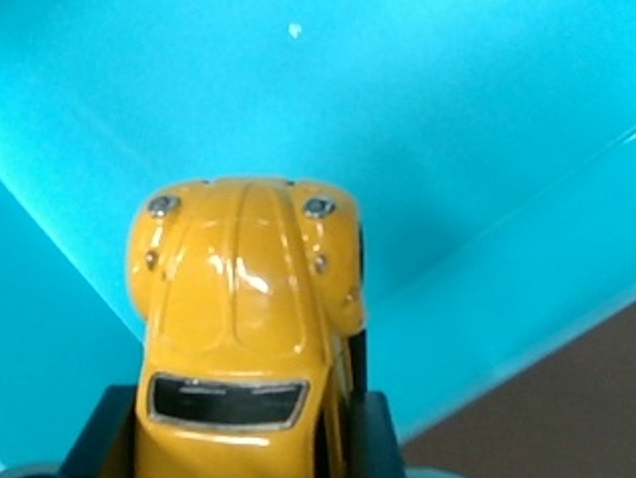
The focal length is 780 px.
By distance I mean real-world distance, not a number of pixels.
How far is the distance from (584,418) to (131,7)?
258 mm

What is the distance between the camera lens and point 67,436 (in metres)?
0.30

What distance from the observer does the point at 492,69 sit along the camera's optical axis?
0.30m

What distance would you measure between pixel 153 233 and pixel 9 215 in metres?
0.22

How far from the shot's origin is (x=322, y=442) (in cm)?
14.7

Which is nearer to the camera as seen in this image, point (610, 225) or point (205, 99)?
point (610, 225)

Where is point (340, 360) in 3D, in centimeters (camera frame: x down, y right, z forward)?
(2.4, 0.4, 15.7)

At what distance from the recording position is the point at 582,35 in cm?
28.7

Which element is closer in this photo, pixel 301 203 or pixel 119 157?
pixel 301 203

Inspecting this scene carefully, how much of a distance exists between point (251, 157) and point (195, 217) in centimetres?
17.8

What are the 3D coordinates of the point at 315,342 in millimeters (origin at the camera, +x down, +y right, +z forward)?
(19, 0, 147)

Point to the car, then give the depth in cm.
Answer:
(241,428), 14.2 cm

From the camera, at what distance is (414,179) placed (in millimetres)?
318

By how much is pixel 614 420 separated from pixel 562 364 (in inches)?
1.30

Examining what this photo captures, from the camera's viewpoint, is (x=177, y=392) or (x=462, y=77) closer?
(x=177, y=392)

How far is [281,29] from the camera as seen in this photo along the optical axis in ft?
1.01

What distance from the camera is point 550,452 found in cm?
34.7

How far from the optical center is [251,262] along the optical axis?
148 mm
